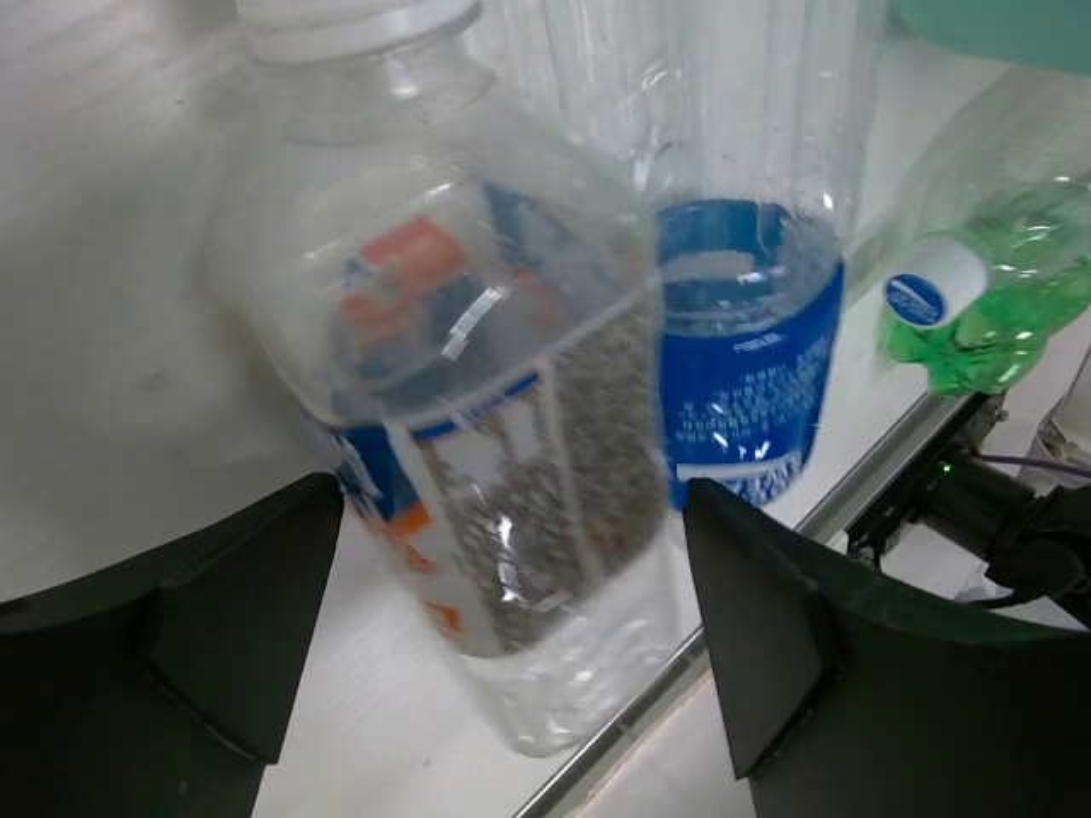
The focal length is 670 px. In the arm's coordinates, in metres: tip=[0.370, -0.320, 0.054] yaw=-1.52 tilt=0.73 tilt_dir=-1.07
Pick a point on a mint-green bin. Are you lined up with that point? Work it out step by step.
Mint-green bin: pixel (1032, 33)
Where the gripper would land if lowered vertically: (421, 417)
Offset right in the picture: about 0.165 m
Offset up in the picture: about 0.083 m
Picture right, in the arm's axes = (cos(yaw), sin(yaw)) = (cos(-1.52), sin(-1.52)) = (0.051, -0.999)
Picture up, in the arm's axes = (-sin(yaw), cos(yaw)) = (0.999, 0.051)
Move = offset right * picture right + offset up * picture up = 0.165 * (0.051, -0.999) + 0.083 * (0.999, 0.051) = (0.091, -0.161) m
New position = tip + move = (0.370, -0.320) + (0.091, -0.161) = (0.461, -0.481) m
Distance to move = sqrt(0.091^2 + (-0.161)^2) = 0.185 m
Lined up (within 0.02 m)? 0.185 >= 0.02, so no
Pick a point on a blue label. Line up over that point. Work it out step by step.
Blue label: pixel (914, 299)
Where the gripper would land if lowered vertically: (421, 417)
Offset right in the picture: about 0.198 m
Offset up in the picture: about -0.009 m (measured in the arm's xy plane; from this camera angle, the point appears above the landing spot)
Picture right, in the arm's axes = (cos(yaw), sin(yaw)) = (cos(-1.52), sin(-1.52)) = (0.051, -0.999)
Picture up, in the arm's axes = (-sin(yaw), cos(yaw)) = (0.999, 0.051)
Move = offset right * picture right + offset up * picture up = 0.198 * (0.051, -0.999) + (-0.009) * (0.999, 0.051) = (0.001, -0.198) m
New position = tip + move = (0.370, -0.320) + (0.001, -0.198) = (0.371, -0.518) m
Distance to move = sqrt(0.001^2 + (-0.198)^2) = 0.198 m
Already lined up (within 0.02 m)? 0.198 >= 0.02, so no
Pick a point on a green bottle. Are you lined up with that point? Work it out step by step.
Green bottle: pixel (979, 290)
Where the gripper would land if lowered vertically: (421, 417)
Offset right in the picture: about 0.215 m
Offset up in the picture: about -0.005 m (measured in the arm's xy plane; from this camera angle, the point appears above the landing spot)
Picture right, in the arm's axes = (cos(yaw), sin(yaw)) = (cos(-1.52), sin(-1.52)) = (0.051, -0.999)
Picture up, in the arm's axes = (-sin(yaw), cos(yaw)) = (0.999, 0.051)
Move = offset right * picture right + offset up * picture up = 0.215 * (0.051, -0.999) + (-0.005) * (0.999, 0.051) = (0.006, -0.215) m
New position = tip + move = (0.370, -0.320) + (0.006, -0.215) = (0.376, -0.535) m
Distance to move = sqrt(0.006^2 + (-0.215)^2) = 0.215 m
Lined up (within 0.02 m)? 0.215 >= 0.02, so no
